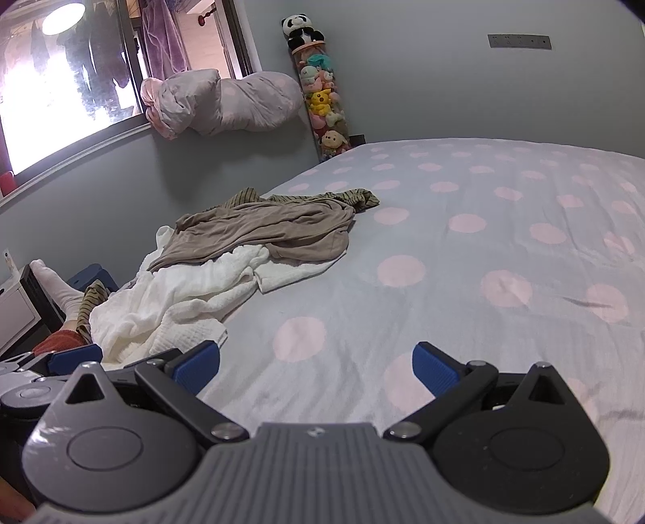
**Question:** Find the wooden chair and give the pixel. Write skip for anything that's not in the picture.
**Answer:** skip

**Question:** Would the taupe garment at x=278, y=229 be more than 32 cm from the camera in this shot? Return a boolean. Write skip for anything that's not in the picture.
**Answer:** True

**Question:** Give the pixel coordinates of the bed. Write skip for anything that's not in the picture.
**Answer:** x=503, y=225

